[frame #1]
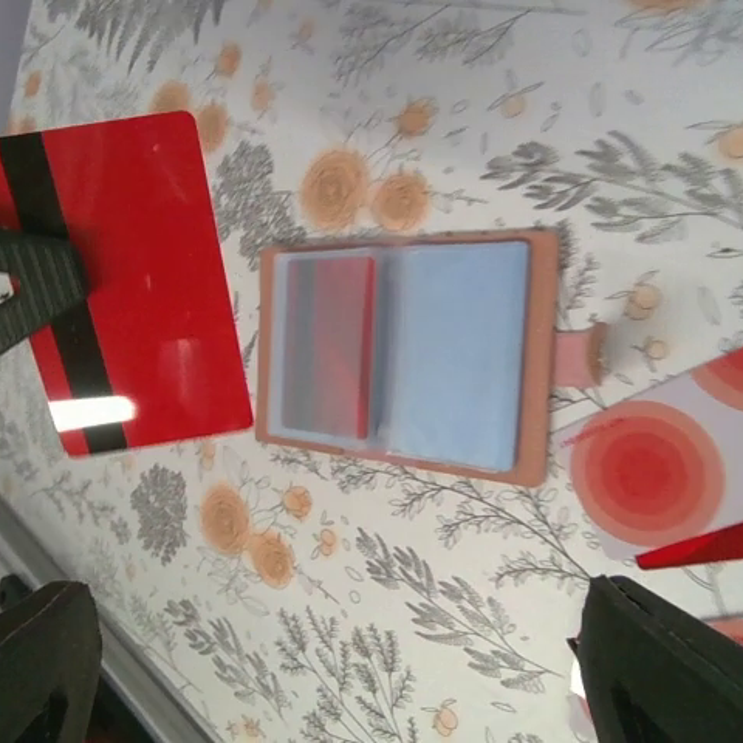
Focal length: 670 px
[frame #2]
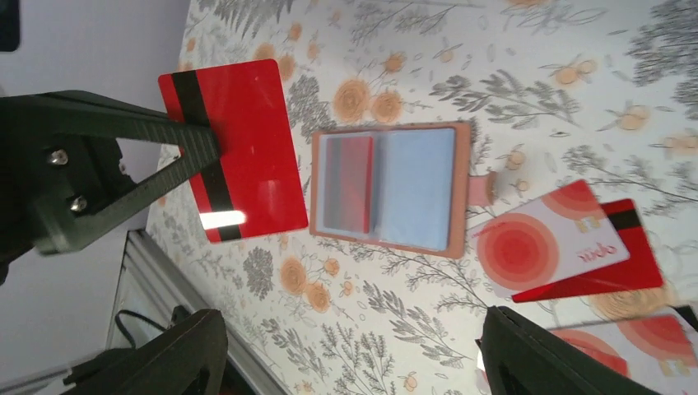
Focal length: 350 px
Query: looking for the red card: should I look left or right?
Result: Left
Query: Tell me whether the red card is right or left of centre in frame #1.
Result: Left
